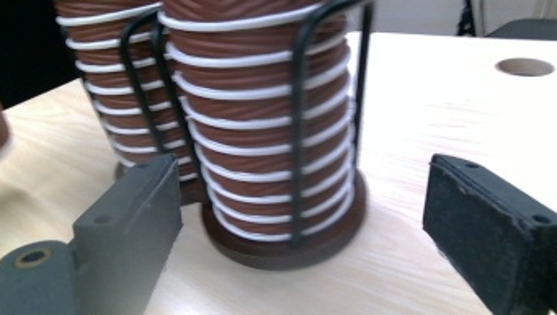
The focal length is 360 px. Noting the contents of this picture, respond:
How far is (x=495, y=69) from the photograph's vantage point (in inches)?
14.43

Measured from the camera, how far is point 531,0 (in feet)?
4.106

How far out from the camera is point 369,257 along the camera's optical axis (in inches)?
7.79

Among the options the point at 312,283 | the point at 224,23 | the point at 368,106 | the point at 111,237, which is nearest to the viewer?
the point at 111,237

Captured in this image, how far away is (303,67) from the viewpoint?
13.5 centimetres

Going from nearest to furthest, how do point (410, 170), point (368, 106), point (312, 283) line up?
point (312, 283) → point (410, 170) → point (368, 106)

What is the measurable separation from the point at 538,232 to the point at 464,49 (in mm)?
418

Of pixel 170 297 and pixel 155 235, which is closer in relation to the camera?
pixel 155 235

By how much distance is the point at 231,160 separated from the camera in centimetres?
17.1

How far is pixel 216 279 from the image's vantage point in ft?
0.649

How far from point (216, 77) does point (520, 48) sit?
1.333ft

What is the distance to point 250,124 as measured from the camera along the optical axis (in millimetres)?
154

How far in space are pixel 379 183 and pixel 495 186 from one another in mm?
168

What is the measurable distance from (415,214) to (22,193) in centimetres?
31.0

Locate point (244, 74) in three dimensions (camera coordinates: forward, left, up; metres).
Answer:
(0.143, 0.014, 0.034)

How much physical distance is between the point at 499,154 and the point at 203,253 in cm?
21.6

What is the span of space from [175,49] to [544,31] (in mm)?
1227

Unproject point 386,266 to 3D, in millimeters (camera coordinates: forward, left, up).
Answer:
(191, -58, -59)

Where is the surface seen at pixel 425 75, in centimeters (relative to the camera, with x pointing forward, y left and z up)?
(37.7, -15.6, 8.7)

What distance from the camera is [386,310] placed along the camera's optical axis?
0.563ft

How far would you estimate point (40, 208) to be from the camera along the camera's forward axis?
0.274 meters

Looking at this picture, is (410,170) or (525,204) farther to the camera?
(410,170)

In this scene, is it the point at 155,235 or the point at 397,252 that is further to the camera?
the point at 397,252
